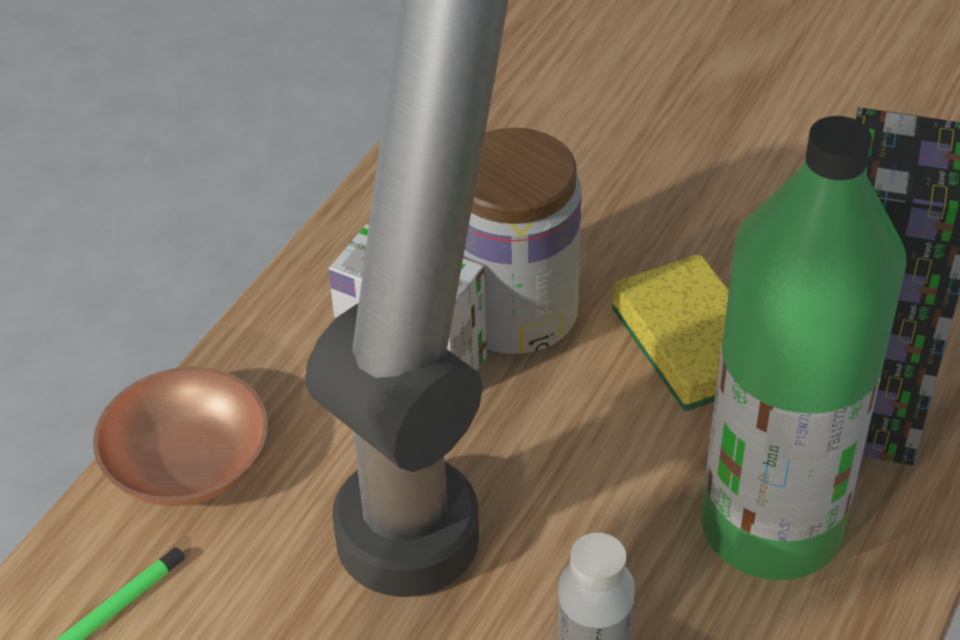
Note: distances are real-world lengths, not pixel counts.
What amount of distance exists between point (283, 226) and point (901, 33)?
1.310m

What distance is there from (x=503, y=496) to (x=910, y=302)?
278 millimetres

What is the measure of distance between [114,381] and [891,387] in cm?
149.1

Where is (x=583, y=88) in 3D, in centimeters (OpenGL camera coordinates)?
(8.3, 18.6, -132.2)

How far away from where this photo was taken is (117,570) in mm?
1009

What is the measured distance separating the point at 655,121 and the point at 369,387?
493mm

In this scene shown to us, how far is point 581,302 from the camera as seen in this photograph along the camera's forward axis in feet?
3.796

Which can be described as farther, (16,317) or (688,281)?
(16,317)

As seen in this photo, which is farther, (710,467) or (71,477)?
(71,477)

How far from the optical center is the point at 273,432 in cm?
108.1

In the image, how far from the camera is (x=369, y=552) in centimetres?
97.1

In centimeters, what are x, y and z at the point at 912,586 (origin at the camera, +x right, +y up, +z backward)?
(25.9, -16.0, -98.8)

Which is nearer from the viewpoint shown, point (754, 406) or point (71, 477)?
point (754, 406)

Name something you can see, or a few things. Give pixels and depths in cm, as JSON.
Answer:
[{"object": "jar", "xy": [526, 238], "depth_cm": 104.0}, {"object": "bottle", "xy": [801, 360], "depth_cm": 85.2}]

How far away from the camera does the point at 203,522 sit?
1.032m

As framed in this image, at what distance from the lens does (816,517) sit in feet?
3.121

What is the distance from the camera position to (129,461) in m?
1.058

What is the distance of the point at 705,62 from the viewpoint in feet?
4.401
